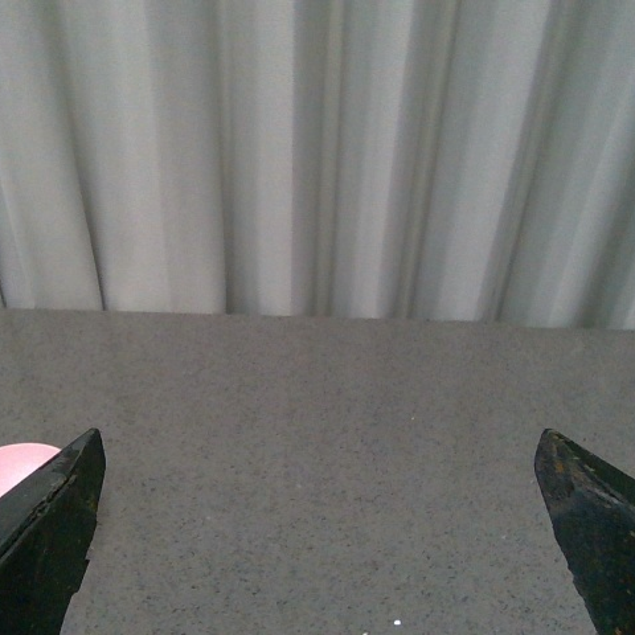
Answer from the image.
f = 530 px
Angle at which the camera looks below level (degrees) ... 29°
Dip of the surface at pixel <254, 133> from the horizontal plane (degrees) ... 88°
